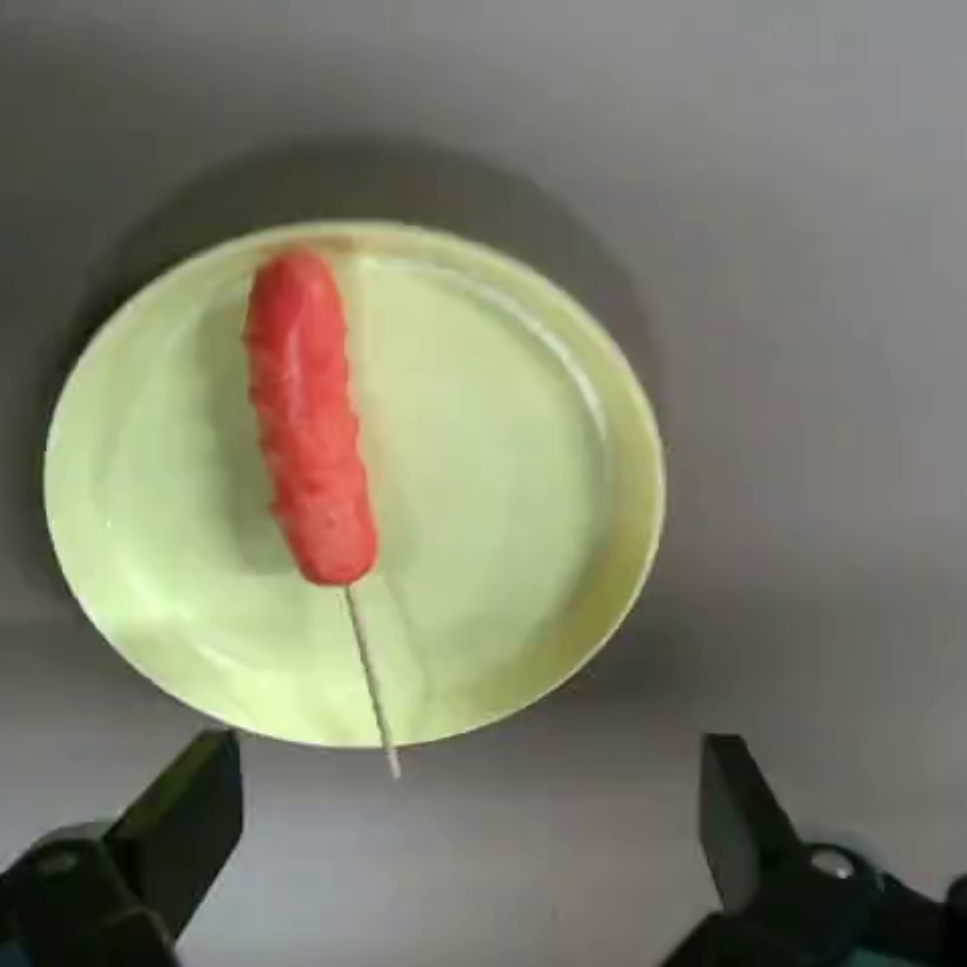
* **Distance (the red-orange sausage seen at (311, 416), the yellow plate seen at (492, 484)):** 7.0 cm
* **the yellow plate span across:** 18.7 cm
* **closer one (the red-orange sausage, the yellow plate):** the red-orange sausage
